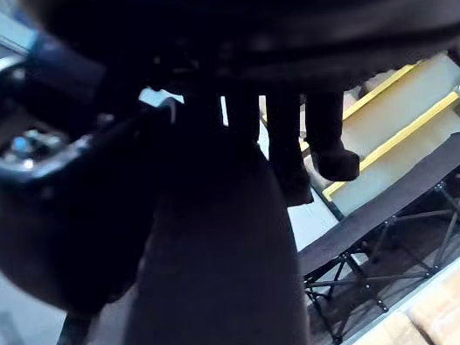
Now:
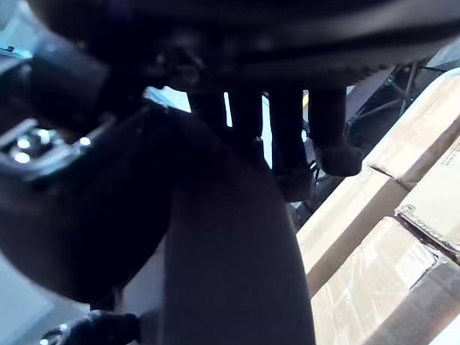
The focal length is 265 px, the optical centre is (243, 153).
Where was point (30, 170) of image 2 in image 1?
moved
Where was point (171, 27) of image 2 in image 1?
on the gripper
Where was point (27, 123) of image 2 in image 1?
moved
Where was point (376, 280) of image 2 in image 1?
out of view
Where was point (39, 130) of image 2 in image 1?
moved
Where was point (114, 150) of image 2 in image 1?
on the gripper
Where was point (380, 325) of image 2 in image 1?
out of view
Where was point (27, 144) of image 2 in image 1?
moved
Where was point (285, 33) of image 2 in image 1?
on the gripper
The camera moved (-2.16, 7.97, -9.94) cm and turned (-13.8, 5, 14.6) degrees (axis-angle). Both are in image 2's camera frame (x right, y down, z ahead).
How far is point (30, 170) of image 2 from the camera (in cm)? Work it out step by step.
Match in image 1: it moved, so can't triangulate
Depth: about 4.9 cm
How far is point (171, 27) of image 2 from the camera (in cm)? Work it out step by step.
Match in image 1: it moves with the camera, so can't triangulate
Depth: about 5.0 cm
